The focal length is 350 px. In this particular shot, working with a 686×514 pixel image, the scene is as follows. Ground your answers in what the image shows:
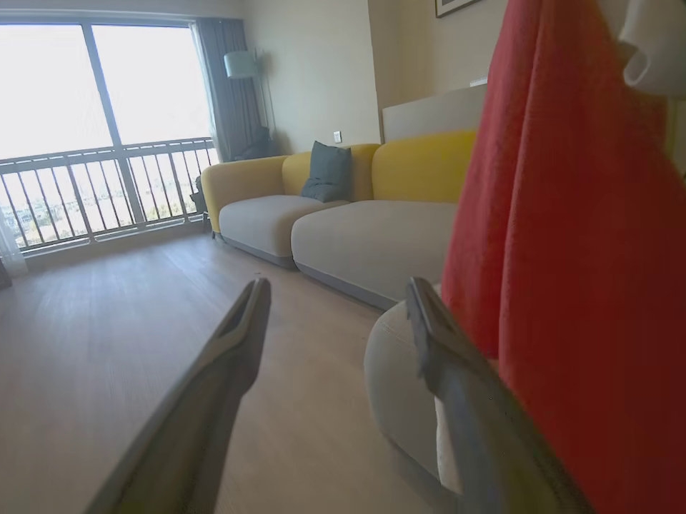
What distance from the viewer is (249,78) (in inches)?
139.67

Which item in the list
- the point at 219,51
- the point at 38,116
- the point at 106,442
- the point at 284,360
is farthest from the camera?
the point at 219,51

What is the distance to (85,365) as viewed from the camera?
133.9cm

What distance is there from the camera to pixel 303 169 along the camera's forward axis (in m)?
2.663

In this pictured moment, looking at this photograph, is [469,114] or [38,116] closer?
[469,114]

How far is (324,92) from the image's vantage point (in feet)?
8.810

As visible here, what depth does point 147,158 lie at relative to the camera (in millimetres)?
3382

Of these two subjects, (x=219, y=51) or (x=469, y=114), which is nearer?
(x=469, y=114)

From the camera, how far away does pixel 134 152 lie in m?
3.305

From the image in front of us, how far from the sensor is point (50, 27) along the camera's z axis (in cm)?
276.6

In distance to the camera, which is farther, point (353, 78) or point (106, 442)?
point (353, 78)

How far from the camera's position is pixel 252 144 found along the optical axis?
3.521m

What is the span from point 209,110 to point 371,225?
2.937 metres

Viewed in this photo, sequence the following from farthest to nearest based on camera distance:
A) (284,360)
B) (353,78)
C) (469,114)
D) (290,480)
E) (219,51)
(219,51), (353,78), (469,114), (284,360), (290,480)

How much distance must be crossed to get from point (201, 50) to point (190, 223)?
1.690m

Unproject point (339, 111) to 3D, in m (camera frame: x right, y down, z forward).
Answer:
(-0.025, -1.097, 2.601)

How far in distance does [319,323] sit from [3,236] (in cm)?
287.9

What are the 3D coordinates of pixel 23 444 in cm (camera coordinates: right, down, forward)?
(-89.0, 52.5, 95.6)

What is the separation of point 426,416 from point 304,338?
0.808 metres

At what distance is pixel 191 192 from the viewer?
11.594 ft

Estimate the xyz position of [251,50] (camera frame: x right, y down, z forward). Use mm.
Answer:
(-919, -2087, 3460)

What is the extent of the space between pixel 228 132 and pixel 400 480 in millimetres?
3579

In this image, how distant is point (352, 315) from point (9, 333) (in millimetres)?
1745
